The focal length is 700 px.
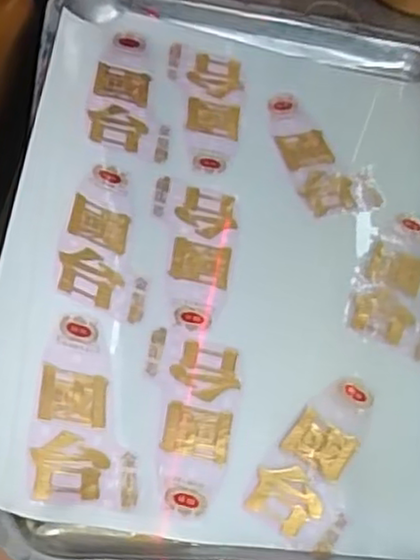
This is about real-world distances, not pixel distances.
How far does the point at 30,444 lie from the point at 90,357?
5.2 centimetres

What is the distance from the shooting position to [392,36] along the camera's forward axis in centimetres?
48.3

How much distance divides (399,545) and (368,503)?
0.023m

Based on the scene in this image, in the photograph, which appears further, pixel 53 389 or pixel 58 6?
pixel 58 6

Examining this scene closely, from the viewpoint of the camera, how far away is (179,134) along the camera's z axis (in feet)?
1.353

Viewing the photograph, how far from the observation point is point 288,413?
1.090 ft

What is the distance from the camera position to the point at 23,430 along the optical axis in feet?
0.938

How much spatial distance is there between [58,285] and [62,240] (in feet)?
0.082

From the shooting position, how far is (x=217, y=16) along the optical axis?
0.455m

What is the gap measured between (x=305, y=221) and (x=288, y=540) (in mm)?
180

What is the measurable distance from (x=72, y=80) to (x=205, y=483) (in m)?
0.236

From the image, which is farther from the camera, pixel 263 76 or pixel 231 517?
pixel 263 76

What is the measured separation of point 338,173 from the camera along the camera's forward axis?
0.421 meters

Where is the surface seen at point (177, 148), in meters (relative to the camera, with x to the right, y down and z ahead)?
(-0.018, -0.072, 0.408)

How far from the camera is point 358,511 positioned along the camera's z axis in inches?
12.28

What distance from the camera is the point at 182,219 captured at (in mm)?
384

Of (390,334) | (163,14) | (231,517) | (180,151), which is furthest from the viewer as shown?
(163,14)

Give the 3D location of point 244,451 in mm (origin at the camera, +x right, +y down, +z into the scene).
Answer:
(16, 80, 319)

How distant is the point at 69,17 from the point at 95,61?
2.7 centimetres

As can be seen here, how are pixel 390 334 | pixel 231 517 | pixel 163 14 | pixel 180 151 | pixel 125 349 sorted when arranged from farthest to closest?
pixel 163 14, pixel 180 151, pixel 390 334, pixel 125 349, pixel 231 517

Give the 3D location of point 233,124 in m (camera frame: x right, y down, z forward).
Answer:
(0.014, -0.089, 0.427)

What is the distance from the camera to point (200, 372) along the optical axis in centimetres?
33.7
